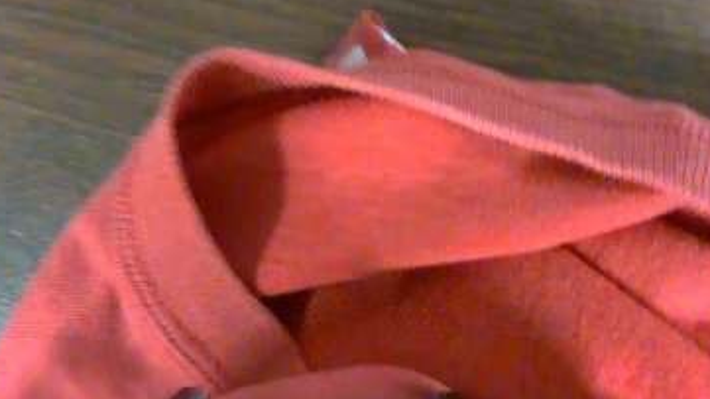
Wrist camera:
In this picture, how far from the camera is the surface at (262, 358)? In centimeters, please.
About 11.6 cm.

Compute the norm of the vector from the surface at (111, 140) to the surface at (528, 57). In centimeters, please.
About 11.0 cm.

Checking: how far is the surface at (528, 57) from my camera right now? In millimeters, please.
About 162 mm.

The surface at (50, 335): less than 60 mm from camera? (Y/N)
N.

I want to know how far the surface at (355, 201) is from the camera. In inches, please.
About 4.5 in.

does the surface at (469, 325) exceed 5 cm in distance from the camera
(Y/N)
Y.

